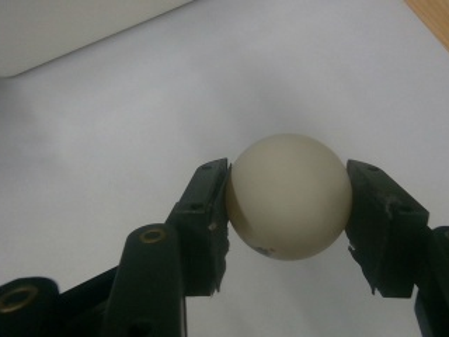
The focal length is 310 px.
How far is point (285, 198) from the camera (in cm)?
8.7
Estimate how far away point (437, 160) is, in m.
0.27
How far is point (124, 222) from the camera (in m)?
0.22
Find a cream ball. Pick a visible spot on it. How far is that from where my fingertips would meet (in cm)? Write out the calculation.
Where the fingertips would meet: pixel (280, 186), depth ≈ 11.2 cm
Cream ball: pixel (286, 194), depth ≈ 8.7 cm
Ahead = object depth − fingertip depth = 8.7 − 11.2 = -2.5 cm
Right of the fingertips ≈ 0.0 cm
Down from the fingertips ≈ 0.1 cm
Distance = √(ahead² + right² + down²) = √((-2.5)² + 0.0² + 0.1²) = 2.5 cm
